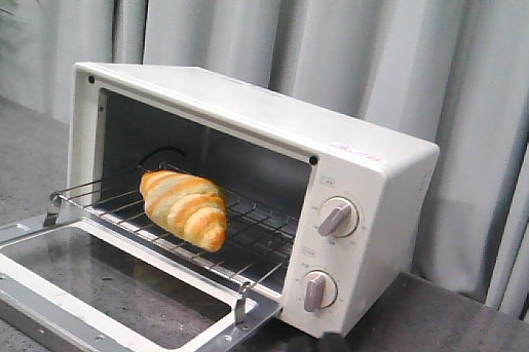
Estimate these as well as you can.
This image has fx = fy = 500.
Measured from the camera, the bread is 49.2 cm away.
To grasp the bread, the gripper must open about 6.3 cm.
